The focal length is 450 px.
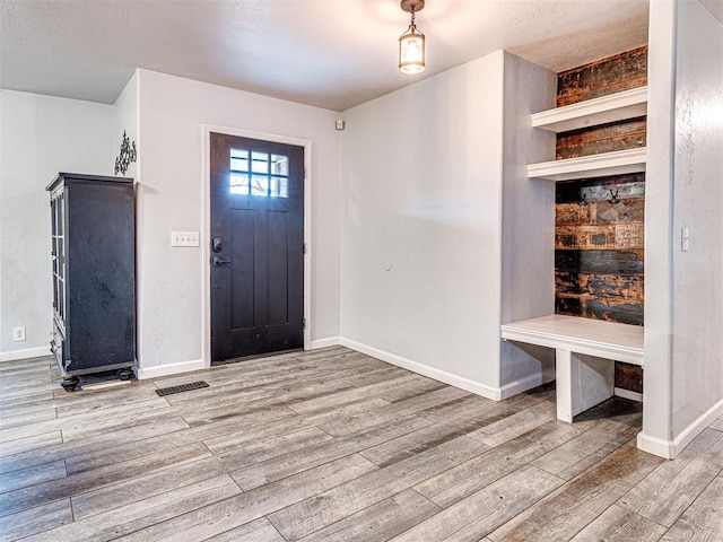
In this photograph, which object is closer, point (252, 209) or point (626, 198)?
point (626, 198)

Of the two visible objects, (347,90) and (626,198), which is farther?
(347,90)

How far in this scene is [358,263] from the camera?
4.41 m

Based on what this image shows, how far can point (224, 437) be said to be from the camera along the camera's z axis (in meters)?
2.51

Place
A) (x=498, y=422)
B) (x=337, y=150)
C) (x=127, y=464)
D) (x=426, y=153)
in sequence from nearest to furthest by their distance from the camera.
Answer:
(x=127, y=464)
(x=498, y=422)
(x=426, y=153)
(x=337, y=150)

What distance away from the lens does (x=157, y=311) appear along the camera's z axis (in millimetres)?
3615

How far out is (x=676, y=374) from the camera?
91.2 inches

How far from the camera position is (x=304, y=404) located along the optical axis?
3.01m

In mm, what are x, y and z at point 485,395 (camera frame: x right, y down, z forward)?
(879, 887, 3166)

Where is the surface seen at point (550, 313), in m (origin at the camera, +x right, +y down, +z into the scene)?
(1.49, 0.33, 3.50)

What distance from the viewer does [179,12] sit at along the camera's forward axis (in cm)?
257

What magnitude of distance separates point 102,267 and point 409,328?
246 cm

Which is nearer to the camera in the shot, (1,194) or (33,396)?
(33,396)

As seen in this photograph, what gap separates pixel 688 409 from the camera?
8.01 ft

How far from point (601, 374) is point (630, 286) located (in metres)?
0.65

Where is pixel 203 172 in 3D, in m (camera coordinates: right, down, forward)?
(-1.33, -0.84, 3.77)

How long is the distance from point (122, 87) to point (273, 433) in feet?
10.7

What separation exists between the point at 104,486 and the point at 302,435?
979 millimetres

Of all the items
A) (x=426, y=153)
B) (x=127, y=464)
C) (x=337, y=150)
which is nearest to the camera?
(x=127, y=464)

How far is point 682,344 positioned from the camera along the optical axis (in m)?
2.38

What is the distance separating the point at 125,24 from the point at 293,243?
217cm

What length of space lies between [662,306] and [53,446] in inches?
129

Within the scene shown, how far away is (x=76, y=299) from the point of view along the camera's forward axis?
10.7ft
